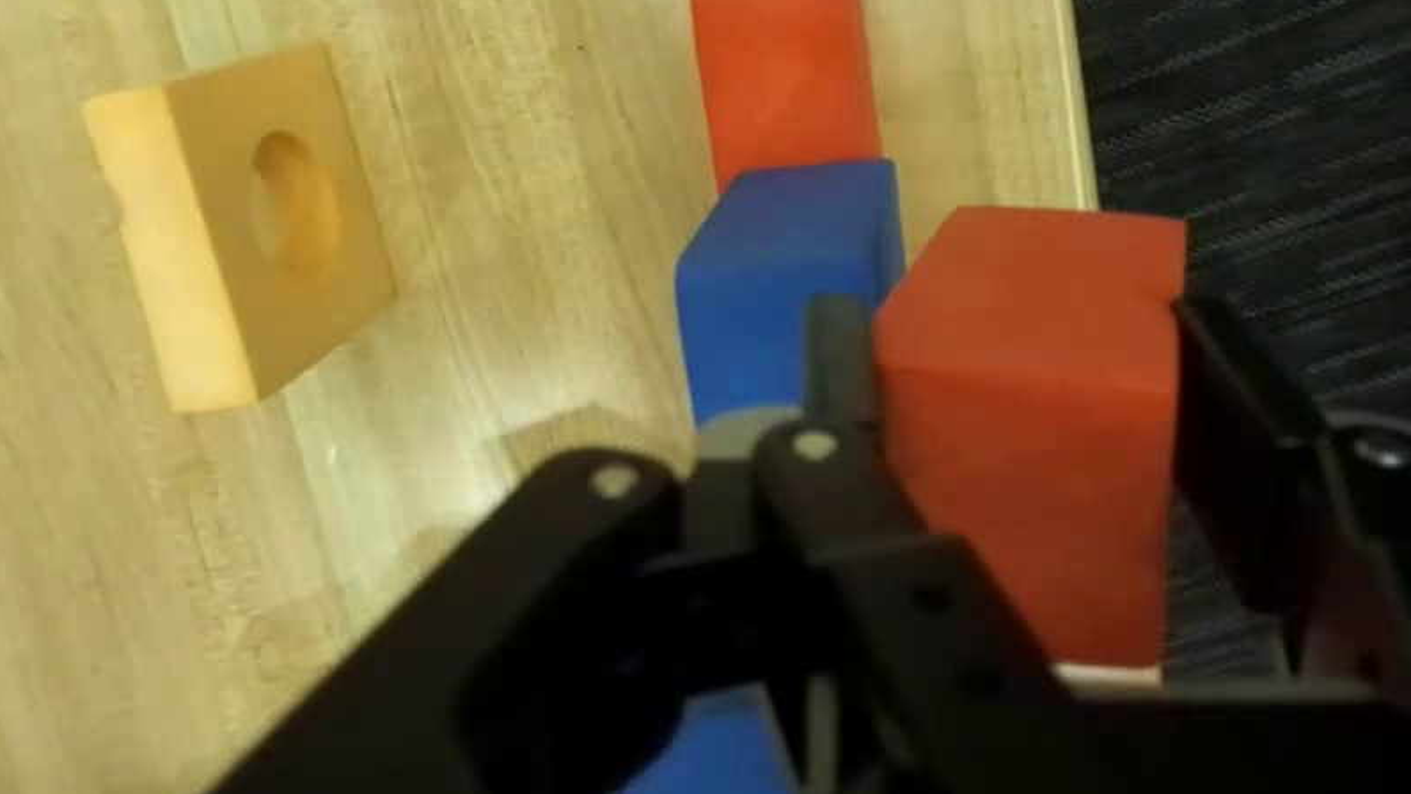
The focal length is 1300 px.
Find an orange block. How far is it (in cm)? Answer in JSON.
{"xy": [229, 217], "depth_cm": 29.5}
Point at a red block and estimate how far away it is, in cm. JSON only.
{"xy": [1035, 434], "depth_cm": 15.9}
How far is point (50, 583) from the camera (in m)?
0.412
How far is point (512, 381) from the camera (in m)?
0.371
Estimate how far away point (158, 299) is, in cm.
29.0
